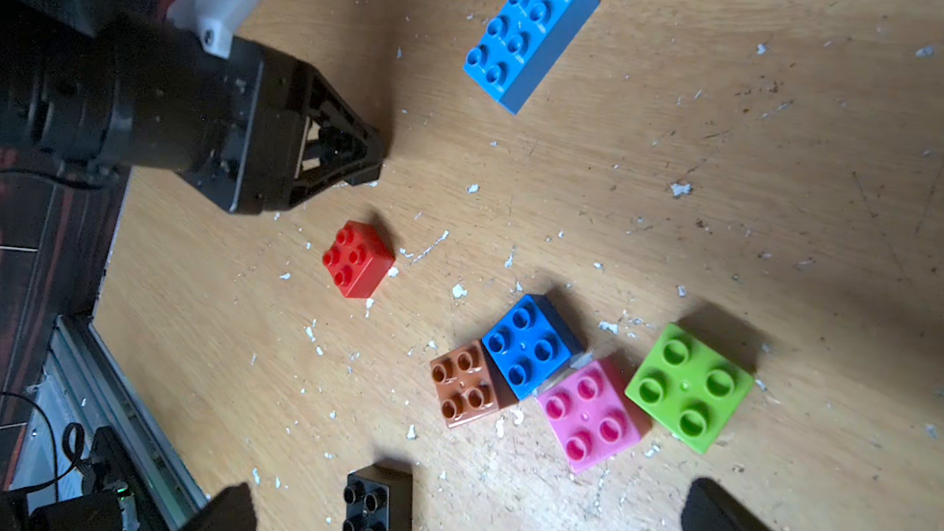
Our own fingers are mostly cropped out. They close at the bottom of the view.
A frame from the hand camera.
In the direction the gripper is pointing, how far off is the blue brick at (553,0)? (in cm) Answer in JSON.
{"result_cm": 17.3}
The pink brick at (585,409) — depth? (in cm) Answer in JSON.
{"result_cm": 18.1}
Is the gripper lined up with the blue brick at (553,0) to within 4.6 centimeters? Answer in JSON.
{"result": false}
